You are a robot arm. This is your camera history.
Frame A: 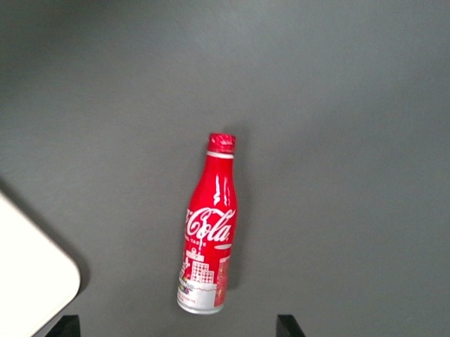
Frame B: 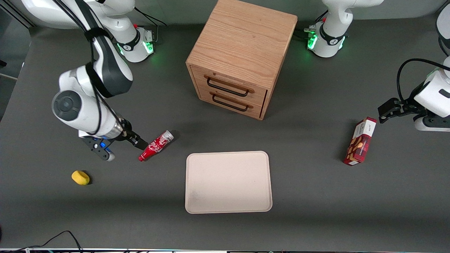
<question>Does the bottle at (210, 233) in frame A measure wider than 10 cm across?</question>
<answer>Nope</answer>
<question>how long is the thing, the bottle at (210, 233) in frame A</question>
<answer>18.3 cm</answer>
